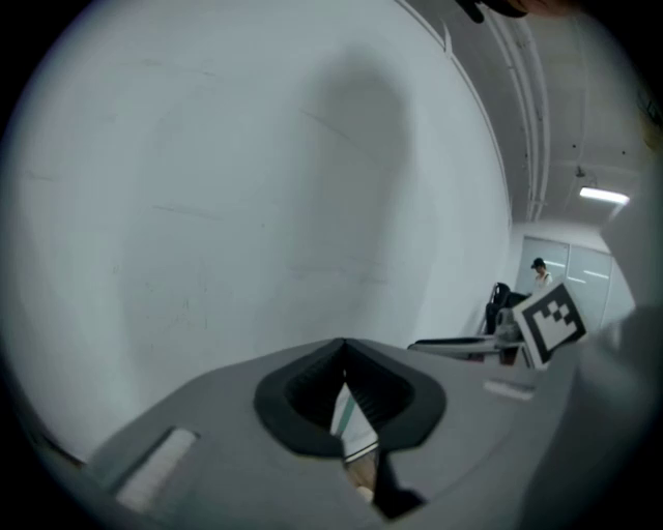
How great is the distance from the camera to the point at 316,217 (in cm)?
20.1

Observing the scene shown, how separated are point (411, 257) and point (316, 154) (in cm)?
27.3

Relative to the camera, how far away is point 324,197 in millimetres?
199

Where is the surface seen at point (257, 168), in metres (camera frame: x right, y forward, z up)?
(-0.088, 0.148, 0.106)

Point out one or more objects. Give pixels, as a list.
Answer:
- person (541, 270)

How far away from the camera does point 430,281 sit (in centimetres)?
39.1

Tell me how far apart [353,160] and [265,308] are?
0.244 m

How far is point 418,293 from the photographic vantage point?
14.49 inches

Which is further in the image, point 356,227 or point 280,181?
point 356,227

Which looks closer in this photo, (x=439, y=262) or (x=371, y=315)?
(x=371, y=315)

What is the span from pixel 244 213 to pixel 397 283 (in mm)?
297

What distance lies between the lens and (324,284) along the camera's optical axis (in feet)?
0.760

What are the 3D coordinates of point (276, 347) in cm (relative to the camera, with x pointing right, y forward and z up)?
(-9.0, 20.9, -12.6)

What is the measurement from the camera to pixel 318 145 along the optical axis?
175 mm

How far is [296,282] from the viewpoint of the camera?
210mm

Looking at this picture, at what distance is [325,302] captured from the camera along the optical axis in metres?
0.238

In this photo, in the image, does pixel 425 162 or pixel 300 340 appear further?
pixel 425 162

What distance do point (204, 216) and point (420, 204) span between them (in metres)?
0.375
